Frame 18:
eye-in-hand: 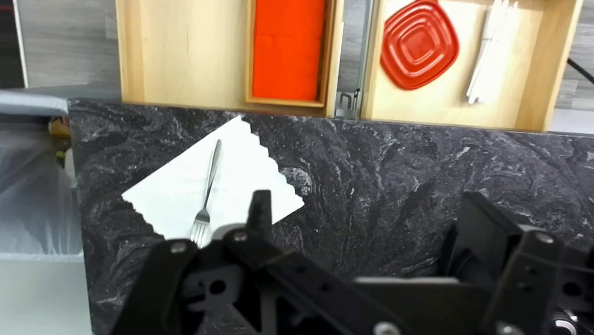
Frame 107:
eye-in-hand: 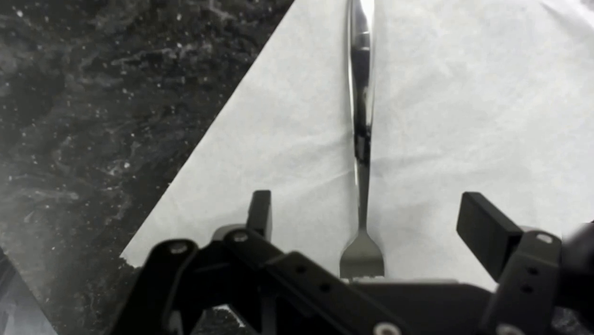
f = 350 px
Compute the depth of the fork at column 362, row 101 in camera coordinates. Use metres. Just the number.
0.166
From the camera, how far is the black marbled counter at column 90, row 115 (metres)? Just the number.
0.177
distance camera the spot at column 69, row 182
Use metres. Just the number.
0.191
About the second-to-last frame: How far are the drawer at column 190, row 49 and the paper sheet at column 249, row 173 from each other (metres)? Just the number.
0.282
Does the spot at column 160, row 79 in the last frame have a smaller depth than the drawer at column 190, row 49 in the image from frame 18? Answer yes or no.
yes
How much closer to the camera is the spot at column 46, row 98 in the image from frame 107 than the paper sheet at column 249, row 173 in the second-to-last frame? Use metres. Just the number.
0.424
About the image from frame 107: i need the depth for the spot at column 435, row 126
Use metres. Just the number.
0.172
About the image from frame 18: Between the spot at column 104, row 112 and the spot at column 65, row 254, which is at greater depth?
spot at column 65, row 254
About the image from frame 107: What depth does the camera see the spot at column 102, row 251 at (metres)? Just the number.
0.207
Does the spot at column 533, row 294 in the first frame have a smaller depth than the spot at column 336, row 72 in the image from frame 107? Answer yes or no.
yes
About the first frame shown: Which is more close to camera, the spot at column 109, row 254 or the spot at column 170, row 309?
spot at column 170, row 309
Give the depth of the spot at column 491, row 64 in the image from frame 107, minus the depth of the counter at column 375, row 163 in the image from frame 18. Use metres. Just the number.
-0.451
